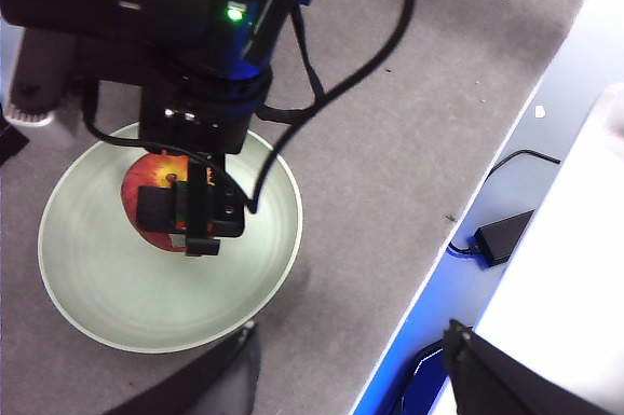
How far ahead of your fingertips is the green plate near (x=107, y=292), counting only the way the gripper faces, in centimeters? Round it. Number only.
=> 23
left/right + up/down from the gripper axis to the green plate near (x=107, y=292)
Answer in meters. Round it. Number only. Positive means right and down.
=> (-0.19, 0.10)
